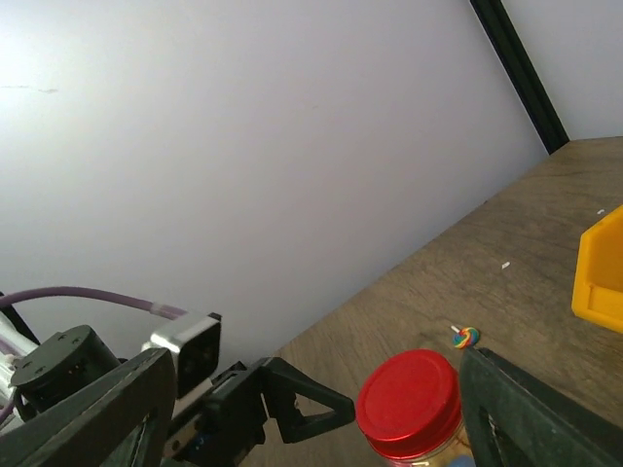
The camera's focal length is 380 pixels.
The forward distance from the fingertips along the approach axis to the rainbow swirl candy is 24.3 cm.
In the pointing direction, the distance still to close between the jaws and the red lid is 7.7 cm.
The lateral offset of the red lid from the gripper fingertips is 5.2 cm to the right.
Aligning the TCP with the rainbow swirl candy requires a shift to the right.
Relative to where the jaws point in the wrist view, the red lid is 9.8 cm down.
